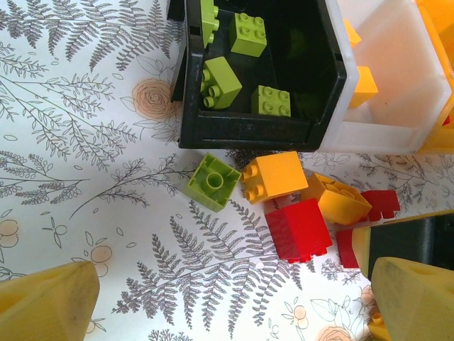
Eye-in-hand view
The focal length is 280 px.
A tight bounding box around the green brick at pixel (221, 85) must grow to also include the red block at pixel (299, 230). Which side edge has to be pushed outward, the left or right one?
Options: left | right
right

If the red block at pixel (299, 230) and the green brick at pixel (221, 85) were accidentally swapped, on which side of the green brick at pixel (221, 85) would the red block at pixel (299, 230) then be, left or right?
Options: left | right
left

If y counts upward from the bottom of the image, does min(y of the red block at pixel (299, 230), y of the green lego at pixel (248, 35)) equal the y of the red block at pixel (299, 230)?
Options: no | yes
yes

